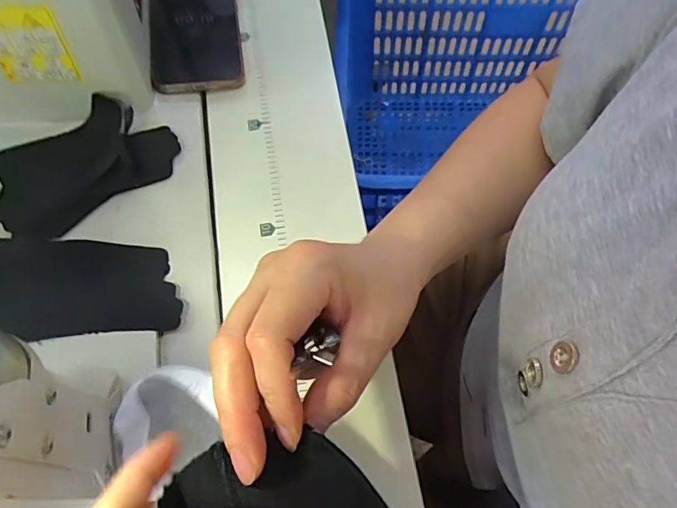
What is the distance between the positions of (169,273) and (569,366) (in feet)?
0.893

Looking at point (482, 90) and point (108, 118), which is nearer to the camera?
point (108, 118)

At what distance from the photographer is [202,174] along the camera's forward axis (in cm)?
38.6

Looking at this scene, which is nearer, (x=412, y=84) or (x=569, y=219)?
(x=569, y=219)

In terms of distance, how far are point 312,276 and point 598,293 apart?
0.113 metres

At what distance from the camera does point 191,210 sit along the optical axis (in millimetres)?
372

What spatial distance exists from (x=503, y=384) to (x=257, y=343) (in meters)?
0.154

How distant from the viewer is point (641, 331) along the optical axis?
15.3 centimetres

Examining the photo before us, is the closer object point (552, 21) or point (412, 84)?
point (552, 21)

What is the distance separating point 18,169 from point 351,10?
631 millimetres

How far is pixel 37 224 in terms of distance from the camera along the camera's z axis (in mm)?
351

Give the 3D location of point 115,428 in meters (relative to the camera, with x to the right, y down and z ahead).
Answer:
(-0.127, 0.100, 0.276)

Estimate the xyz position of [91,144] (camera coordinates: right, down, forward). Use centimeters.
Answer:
(-18.4, -8.1, 37.0)

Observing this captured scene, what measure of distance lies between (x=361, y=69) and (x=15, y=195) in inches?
27.63

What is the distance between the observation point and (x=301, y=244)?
221 millimetres

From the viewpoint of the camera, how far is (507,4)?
82.5 cm

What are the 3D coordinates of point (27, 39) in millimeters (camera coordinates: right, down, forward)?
(-203, -139, 328)

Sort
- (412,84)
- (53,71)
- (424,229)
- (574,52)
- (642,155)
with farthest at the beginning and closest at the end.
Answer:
(412,84) → (53,71) → (574,52) → (424,229) → (642,155)

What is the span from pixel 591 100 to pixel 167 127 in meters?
0.311

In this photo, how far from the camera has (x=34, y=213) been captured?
353 millimetres

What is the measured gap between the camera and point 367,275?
0.751 feet

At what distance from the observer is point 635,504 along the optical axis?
0.156 m

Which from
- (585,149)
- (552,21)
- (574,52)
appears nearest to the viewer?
(585,149)
